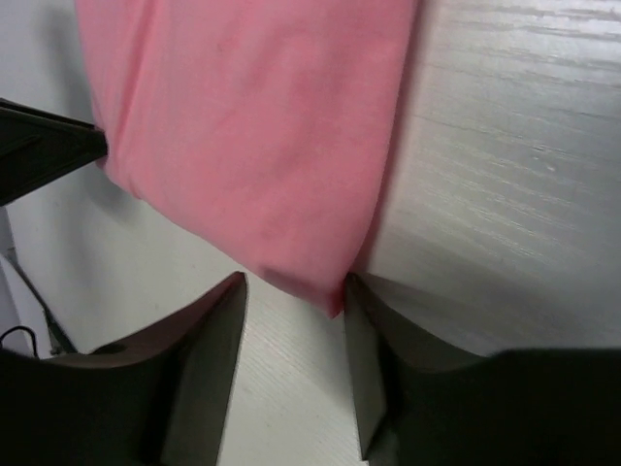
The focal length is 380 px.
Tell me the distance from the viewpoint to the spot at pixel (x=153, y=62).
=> Roughly 18.2 centimetres.
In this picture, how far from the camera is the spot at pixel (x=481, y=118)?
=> Roughly 10.3 centimetres.
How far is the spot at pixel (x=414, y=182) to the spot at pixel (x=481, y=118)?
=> Roughly 2.7 centimetres.
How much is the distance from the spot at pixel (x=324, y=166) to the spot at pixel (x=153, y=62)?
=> Roughly 11.3 centimetres.
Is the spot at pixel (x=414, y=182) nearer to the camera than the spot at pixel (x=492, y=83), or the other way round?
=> The spot at pixel (x=492, y=83).
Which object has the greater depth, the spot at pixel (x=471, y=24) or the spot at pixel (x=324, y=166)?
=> The spot at pixel (x=324, y=166).
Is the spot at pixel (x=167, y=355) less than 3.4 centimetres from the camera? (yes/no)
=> No.
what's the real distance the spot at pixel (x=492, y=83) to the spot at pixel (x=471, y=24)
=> Roughly 1.7 centimetres.
